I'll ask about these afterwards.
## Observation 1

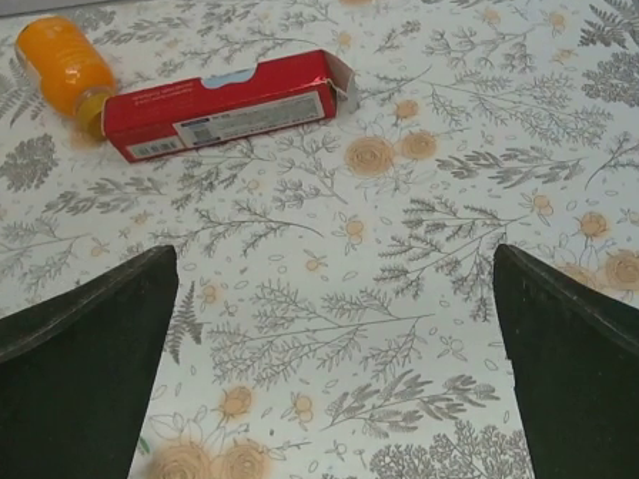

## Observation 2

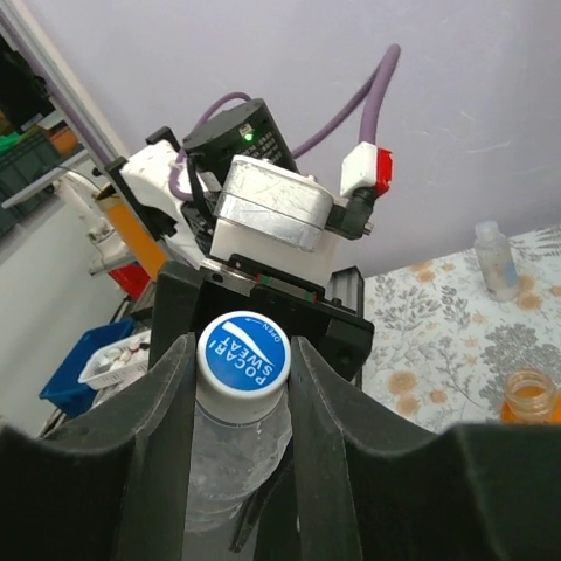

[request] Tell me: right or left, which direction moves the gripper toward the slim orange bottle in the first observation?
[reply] left
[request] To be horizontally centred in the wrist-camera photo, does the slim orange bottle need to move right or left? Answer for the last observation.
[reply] left
